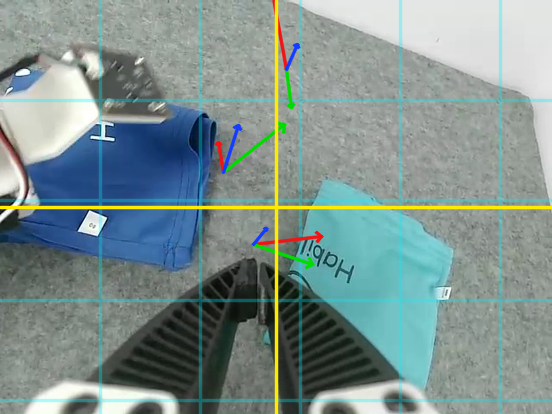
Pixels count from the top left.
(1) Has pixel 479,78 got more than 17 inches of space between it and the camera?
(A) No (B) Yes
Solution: (B) Yes
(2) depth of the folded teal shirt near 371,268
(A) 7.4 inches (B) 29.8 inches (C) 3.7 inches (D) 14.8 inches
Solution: (D) 14.8 inches
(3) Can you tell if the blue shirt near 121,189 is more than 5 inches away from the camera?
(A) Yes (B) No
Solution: (A) Yes
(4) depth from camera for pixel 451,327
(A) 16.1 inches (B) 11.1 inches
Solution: (A) 16.1 inches
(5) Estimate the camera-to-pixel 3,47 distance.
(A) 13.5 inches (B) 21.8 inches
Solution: (A) 13.5 inches
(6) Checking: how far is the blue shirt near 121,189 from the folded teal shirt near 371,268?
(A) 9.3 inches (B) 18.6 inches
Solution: (A) 9.3 inches
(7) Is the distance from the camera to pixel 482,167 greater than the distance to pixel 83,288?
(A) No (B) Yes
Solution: (B) Yes
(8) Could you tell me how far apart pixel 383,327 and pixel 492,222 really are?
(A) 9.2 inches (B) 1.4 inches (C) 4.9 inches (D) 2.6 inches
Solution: (A) 9.2 inches
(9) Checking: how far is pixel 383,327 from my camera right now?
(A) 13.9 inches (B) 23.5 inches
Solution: (A) 13.9 inches
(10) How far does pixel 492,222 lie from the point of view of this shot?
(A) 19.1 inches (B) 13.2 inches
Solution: (A) 19.1 inches
